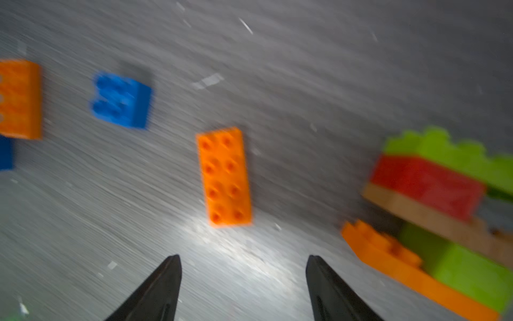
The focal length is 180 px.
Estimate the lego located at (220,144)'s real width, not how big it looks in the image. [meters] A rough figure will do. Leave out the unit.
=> 0.03
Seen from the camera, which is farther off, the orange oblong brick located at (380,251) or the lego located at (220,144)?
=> lego
